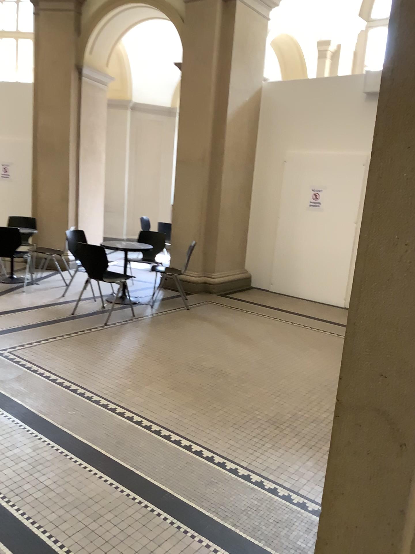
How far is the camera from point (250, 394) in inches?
135

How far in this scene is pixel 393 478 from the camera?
3.10 feet

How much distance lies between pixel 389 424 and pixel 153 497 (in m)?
1.60

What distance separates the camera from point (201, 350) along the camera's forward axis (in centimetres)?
426

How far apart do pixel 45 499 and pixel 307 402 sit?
1.92m

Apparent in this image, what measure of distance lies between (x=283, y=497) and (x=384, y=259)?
5.76ft

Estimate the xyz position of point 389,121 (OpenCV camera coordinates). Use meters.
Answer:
(0.35, -0.30, 0.88)

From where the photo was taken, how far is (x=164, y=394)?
3311mm

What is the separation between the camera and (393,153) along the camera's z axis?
89cm

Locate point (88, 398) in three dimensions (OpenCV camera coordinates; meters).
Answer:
(-0.82, 0.84, 3.14)

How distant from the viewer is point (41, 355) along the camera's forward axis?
12.6 ft

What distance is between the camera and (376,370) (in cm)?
95

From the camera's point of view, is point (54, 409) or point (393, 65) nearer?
point (393, 65)

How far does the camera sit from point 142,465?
2441 millimetres

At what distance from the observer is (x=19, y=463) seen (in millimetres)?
2383

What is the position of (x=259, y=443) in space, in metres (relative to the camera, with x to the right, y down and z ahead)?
(0.30, 1.00, 2.74)

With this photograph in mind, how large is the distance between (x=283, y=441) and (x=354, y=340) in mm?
2022

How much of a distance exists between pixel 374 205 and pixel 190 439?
2.16 meters

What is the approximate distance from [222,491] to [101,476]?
0.61m
